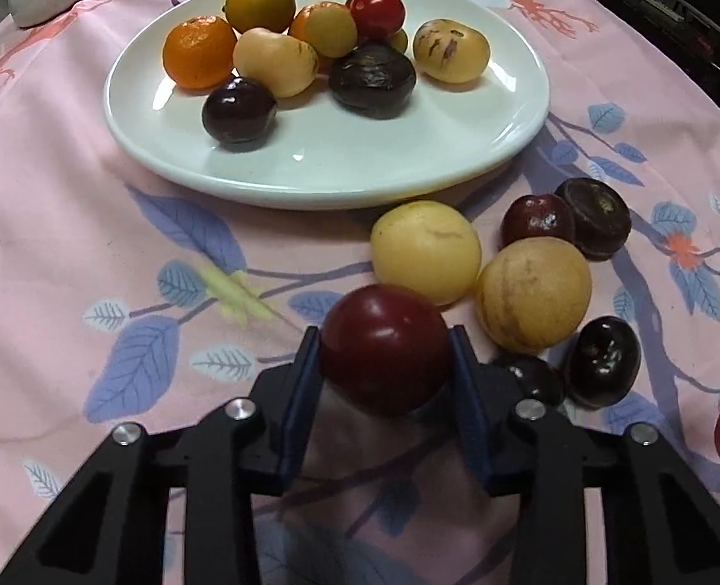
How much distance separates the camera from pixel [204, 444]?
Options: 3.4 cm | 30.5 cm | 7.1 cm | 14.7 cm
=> 7.1 cm
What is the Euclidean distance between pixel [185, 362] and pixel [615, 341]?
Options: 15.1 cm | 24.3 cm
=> 15.1 cm
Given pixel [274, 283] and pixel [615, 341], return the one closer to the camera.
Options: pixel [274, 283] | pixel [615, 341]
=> pixel [615, 341]
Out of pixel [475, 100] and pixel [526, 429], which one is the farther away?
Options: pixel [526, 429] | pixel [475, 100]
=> pixel [475, 100]
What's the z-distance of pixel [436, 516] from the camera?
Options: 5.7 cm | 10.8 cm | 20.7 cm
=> 10.8 cm
